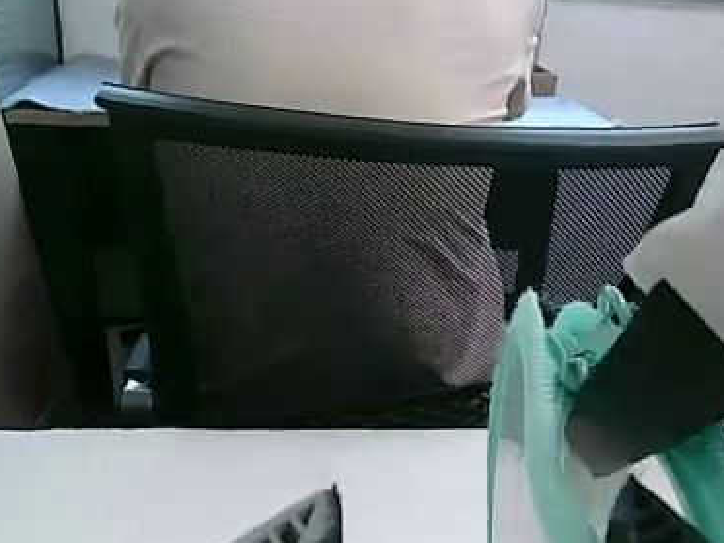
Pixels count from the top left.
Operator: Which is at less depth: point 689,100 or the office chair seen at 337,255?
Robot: The office chair seen at 337,255, by the look of it.
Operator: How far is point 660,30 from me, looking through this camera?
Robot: Point 660,30 sits about 230.1 cm away.
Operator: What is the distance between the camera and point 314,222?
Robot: Somewhere near 74.9 cm.
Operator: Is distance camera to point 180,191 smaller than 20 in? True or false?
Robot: False
